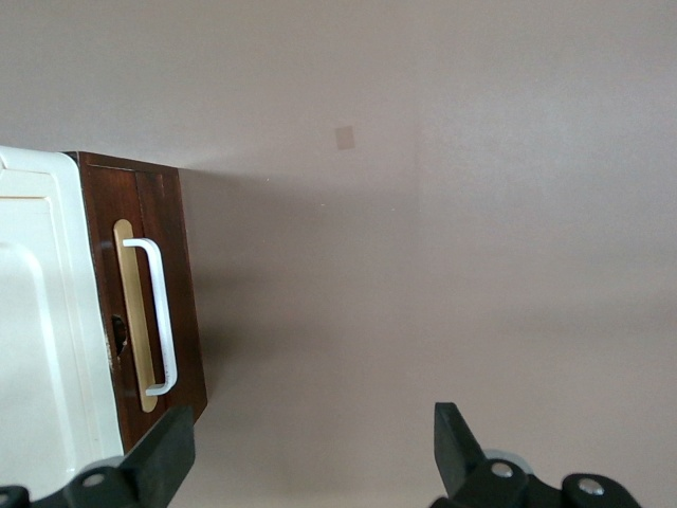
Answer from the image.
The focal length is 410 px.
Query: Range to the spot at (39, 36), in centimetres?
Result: 53.8 cm
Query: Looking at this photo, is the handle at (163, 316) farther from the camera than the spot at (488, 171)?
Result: nope
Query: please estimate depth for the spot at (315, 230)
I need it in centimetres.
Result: 56.5 cm
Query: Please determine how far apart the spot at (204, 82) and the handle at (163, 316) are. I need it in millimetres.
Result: 314 mm
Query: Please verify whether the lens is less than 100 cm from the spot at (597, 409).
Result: yep
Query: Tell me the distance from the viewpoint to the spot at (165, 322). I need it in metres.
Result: 0.434 m
